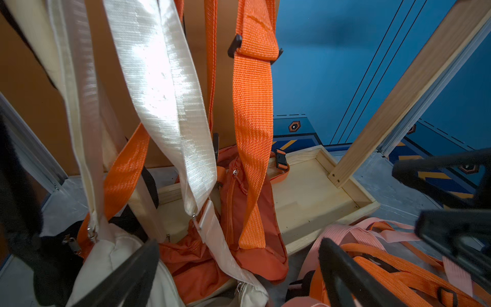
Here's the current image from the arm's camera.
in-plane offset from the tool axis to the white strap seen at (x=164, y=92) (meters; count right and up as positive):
(-0.054, 0.067)
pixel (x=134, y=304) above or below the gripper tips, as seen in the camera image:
below
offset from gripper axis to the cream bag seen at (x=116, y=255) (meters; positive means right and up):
(-0.124, -0.078)
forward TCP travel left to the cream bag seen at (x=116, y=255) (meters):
0.048
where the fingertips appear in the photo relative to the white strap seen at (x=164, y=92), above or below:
below
